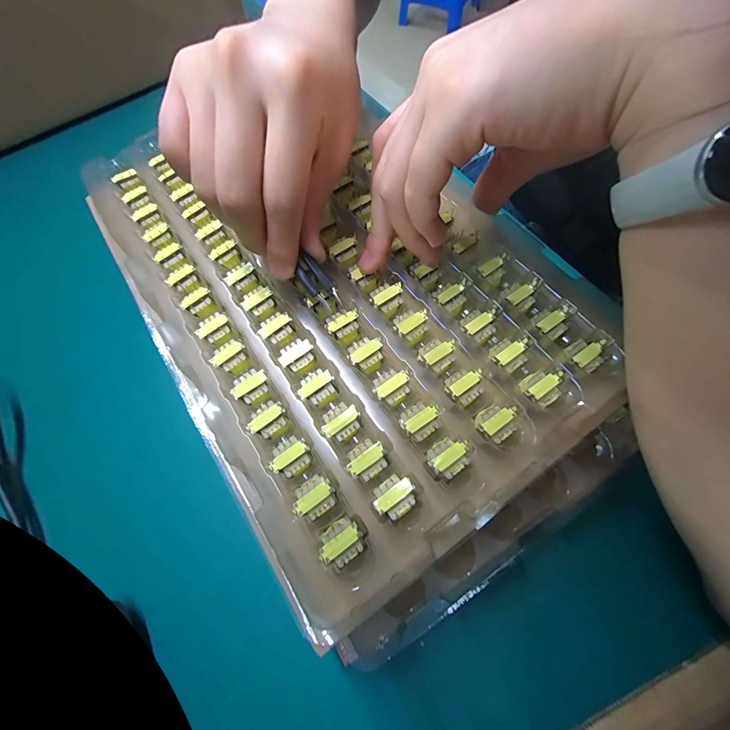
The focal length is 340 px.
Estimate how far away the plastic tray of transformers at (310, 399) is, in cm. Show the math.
Endpoints: (144, 135), (408, 643)
Physical size: about 36.3 cm
Size in the image = sqrt((408 - 144)^2 + (643 - 135)^2) = 573 px
Distance from the camera = focal length * physical size / size in the image = 340 * 36.3 / 573 = 21.5 cm
